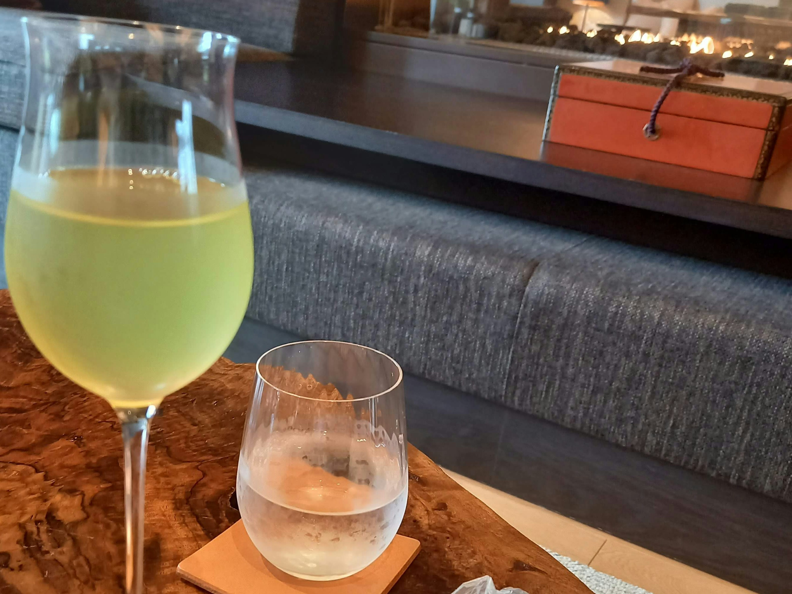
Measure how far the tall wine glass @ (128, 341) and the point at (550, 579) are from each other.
It's about 216 millimetres.

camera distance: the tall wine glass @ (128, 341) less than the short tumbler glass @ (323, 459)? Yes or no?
yes

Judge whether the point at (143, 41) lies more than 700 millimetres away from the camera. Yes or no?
no

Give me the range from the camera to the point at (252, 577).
About 481 millimetres from the camera.

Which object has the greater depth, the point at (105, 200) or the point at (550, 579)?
The point at (550, 579).

